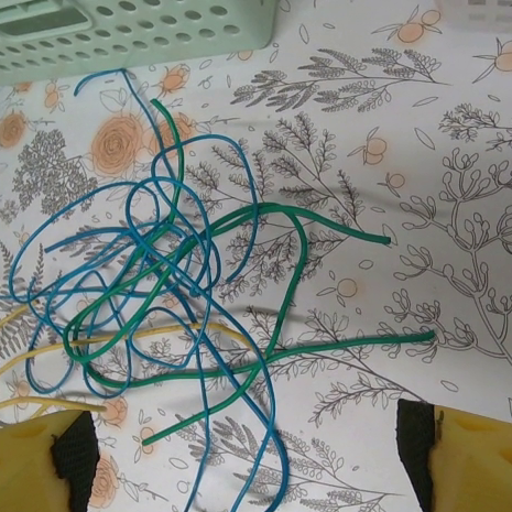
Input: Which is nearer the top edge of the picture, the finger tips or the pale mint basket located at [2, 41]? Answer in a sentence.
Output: The pale mint basket located at [2, 41] is closer to the top edge than the finger tips.
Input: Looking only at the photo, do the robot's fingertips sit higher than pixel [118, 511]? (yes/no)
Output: Yes.
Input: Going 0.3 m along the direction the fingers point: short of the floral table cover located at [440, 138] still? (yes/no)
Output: No
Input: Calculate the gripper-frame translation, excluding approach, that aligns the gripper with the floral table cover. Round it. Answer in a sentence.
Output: Correction is 0.09 m right and 0.04 m up.
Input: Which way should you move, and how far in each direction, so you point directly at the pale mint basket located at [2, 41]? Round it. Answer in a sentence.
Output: Move the gripper 0.15 m left and 0.09 m up.
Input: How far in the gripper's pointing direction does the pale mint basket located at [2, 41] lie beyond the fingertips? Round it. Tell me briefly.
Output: Still 0.22 m.
